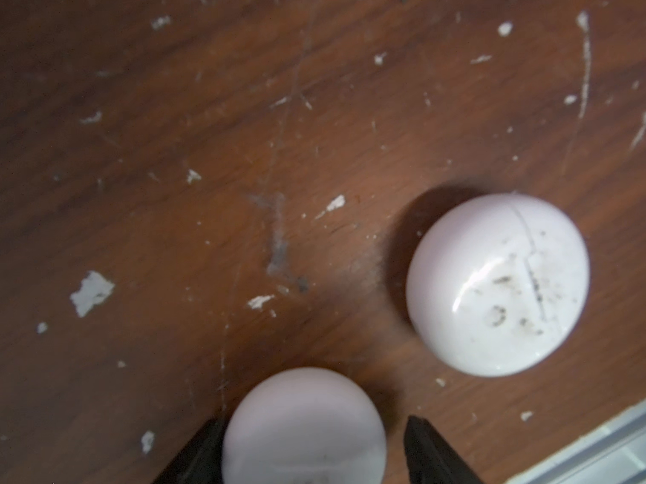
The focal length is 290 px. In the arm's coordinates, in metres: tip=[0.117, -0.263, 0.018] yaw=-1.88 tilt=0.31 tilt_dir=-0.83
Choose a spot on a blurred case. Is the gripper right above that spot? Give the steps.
Blurred case: at (303, 431)
Going straight down, the gripper lands at: (313, 419)
Offset right in the image: about -0.005 m
Offset up in the image: about 0.010 m (measured parallel to the ground, though from here the point appears below the landing spot)
Image right, in the arm's axes = (cos(yaw), sin(yaw)) = (cos(-1.88), sin(-1.88)) = (-0.304, -0.953)
Image up, in the arm's axes = (-sin(yaw), cos(yaw)) = (0.953, -0.304)
Move = offset right * image right + offset up * image up = -0.005 * (-0.304, -0.953) + 0.010 * (0.953, -0.304) = (0.011, 0.002) m
Target = tip + move = (0.117, -0.263) + (0.011, 0.002) = (0.128, -0.261) m
Length of the move = sqrt(0.011^2 + 0.002^2) = 0.011 m
Lined up (within 0.02 m)? 0.011 < 0.02, so yes
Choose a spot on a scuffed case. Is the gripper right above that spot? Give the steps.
Scuffed case: at (497, 284)
Going straight down, the gripper lands at: (313, 419)
Offset right in the image: about 0.044 m
Offset up in the image: about 0.048 m
Image right, in the arm's axes = (cos(yaw), sin(yaw)) = (cos(-1.88), sin(-1.88)) = (-0.304, -0.953)
Image up, in the arm's axes = (-sin(yaw), cos(yaw)) = (0.953, -0.304)
Move = offset right * image right + offset up * image up = 0.044 * (-0.304, -0.953) + 0.048 * (0.953, -0.304) = (0.032, -0.057) m
Target = tip + move = (0.117, -0.263) + (0.032, -0.057) = (0.149, -0.320) m
Length of the move = sqrt(0.032^2 + (-0.057)^2) = 0.065 m
Lined up (within 0.02 m)? 0.065 >= 0.02, so no
